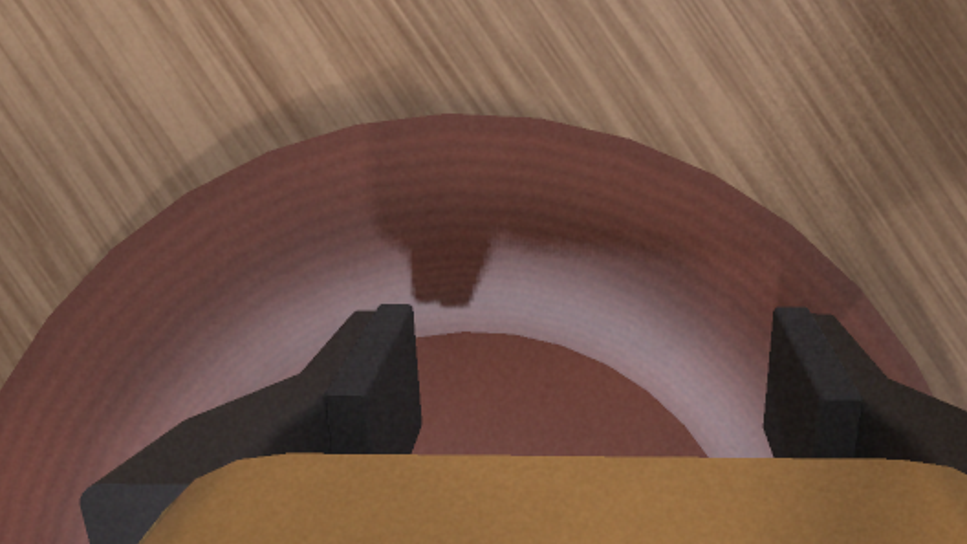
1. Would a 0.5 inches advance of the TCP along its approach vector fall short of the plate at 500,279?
Yes.
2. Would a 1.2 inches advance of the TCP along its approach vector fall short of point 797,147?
Yes.
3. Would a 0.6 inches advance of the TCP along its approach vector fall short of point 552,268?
Yes.
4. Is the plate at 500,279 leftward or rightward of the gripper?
The plate at 500,279 lies to the gripper's left.
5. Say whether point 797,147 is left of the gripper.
No.
